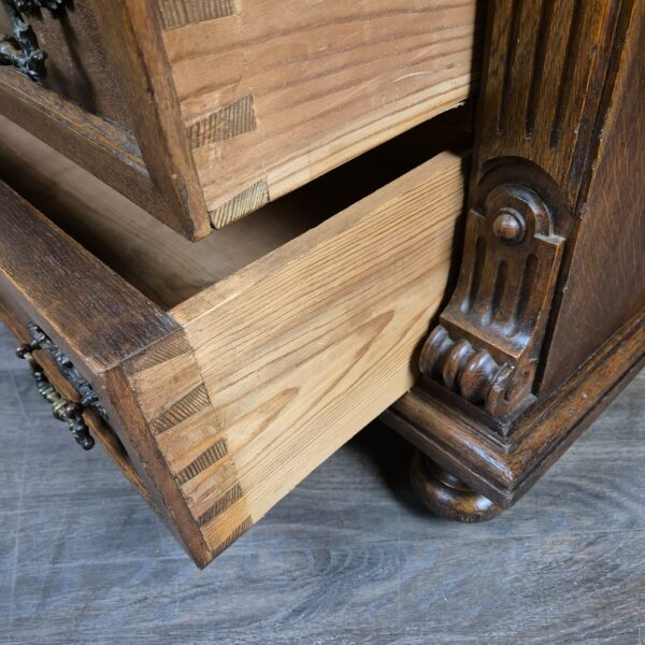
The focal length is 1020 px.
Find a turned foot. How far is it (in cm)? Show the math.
Location: (448, 492)
Edge pixels: (411, 468), (490, 518)
Apparent span = sqrt((490 - 411)**2 + (518 - 468)**2) = 93 px
True span ~ 7.8 cm
Depth = focal length * true span / apparent span = 1020 * 7.8 / 93 = 85.5 cm
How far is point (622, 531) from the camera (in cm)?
86.2
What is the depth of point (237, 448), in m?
0.635
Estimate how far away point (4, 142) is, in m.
0.877
